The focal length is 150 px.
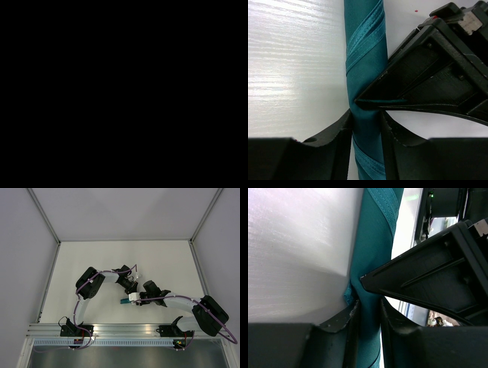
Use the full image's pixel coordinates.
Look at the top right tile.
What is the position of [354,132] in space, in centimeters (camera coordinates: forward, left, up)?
(13.5, 1.2, -3.8)

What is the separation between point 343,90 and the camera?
0.146 metres

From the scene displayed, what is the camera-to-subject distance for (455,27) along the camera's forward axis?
0.078 meters

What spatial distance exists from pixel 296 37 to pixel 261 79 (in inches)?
1.80

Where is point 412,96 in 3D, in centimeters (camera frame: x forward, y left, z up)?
(11.3, -3.5, -0.5)

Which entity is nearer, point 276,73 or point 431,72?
point 431,72

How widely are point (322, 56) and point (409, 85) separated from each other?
0.264 feet

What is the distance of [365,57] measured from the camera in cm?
12.2

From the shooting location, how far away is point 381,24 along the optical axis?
0.121m

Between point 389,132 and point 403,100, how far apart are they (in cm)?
4.0

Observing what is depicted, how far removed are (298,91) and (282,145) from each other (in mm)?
109

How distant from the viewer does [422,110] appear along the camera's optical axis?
11.4 cm

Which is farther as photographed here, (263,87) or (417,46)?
(263,87)

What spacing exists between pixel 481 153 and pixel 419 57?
0.076m

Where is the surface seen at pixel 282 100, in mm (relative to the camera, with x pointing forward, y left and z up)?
(130, 76, -9)

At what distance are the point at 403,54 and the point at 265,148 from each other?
0.290ft

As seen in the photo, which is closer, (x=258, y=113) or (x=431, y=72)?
(x=431, y=72)

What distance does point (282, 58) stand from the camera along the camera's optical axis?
0.402ft

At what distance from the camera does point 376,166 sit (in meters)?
0.143

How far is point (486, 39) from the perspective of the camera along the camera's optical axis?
0.260ft

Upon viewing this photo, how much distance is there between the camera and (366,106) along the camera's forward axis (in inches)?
4.92
